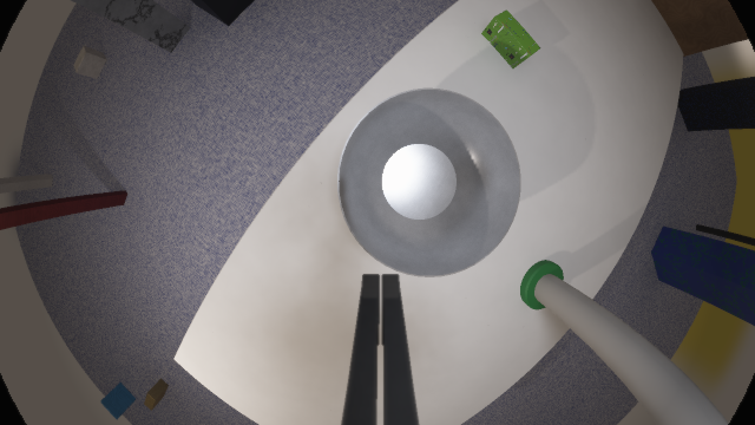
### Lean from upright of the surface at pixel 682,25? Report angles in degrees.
0

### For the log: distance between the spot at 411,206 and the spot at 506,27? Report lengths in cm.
31

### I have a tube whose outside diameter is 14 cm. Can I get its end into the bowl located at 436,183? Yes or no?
yes

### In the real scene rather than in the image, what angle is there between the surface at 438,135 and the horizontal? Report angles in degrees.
43

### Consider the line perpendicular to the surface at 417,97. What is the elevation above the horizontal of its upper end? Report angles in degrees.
6

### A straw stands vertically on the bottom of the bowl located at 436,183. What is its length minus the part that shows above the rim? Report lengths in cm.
10

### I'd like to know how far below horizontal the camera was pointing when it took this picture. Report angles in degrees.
82

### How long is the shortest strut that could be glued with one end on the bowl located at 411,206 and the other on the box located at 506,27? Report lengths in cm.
15

